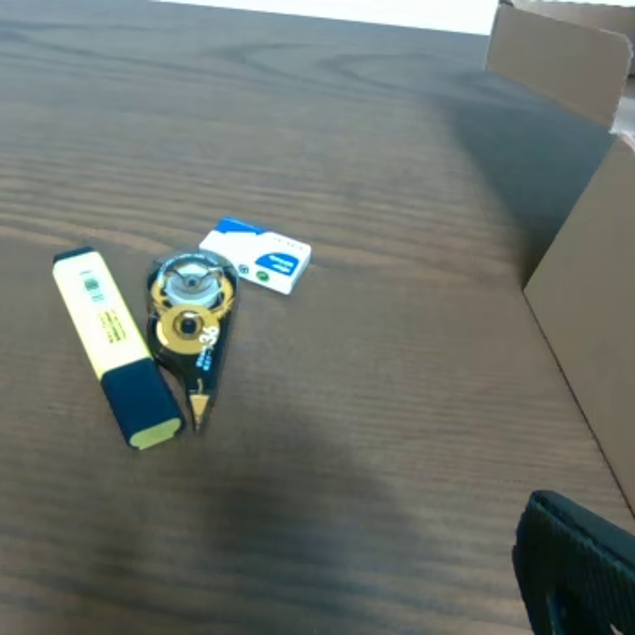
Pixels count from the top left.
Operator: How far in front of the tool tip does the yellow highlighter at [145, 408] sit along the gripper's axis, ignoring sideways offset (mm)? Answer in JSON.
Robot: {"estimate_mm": 124}
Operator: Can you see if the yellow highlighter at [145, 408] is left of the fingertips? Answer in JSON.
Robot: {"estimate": true}
